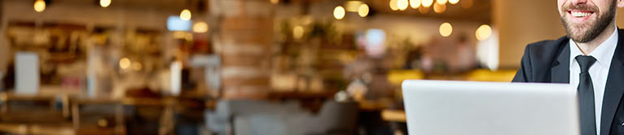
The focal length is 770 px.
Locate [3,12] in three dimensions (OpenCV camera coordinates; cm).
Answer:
(-404, -72, 1055)

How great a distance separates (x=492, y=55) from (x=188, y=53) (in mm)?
12686

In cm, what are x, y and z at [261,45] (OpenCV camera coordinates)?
(-44, -19, 697)

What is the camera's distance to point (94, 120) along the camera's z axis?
6.66 metres

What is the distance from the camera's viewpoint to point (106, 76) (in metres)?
12.4

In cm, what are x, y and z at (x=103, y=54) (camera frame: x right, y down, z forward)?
(-326, -21, 1248)

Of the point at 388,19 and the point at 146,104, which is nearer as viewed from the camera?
the point at 146,104

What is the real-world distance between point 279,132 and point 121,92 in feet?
25.3

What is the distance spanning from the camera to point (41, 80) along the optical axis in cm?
1173

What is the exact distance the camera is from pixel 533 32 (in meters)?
11.7

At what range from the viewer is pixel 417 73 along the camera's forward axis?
1127 centimetres

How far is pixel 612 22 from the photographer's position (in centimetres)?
175

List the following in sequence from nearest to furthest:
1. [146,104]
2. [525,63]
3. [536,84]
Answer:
[536,84]
[525,63]
[146,104]

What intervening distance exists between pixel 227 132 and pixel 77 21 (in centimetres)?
637

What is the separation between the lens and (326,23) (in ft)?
51.3

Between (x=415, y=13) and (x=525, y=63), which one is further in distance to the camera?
(x=415, y=13)

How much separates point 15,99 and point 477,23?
513 inches

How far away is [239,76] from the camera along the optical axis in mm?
6923

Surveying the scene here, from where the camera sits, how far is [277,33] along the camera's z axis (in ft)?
49.8

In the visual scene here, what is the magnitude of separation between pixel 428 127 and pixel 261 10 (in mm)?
5669

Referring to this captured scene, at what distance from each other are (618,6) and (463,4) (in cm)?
1553

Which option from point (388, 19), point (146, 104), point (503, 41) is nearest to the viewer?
point (146, 104)

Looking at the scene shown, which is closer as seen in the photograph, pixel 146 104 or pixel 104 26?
pixel 146 104
